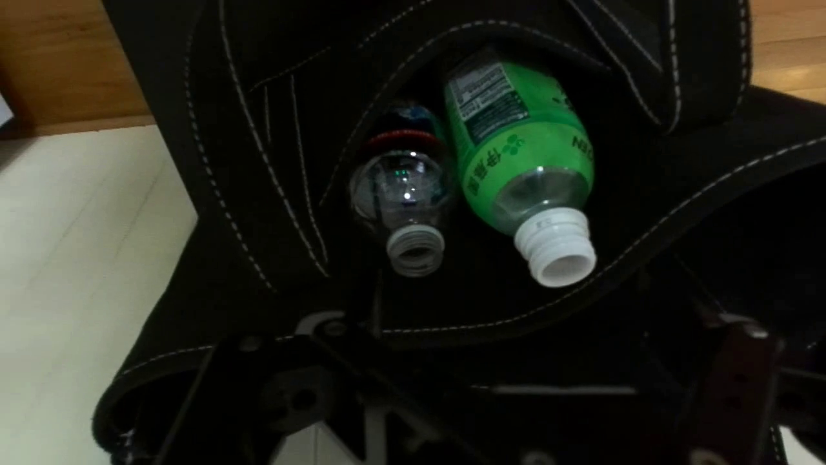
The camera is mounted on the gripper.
Locate the green bottle with one point. Don't guess: give "not visible" if it isn't shown.
(526,136)
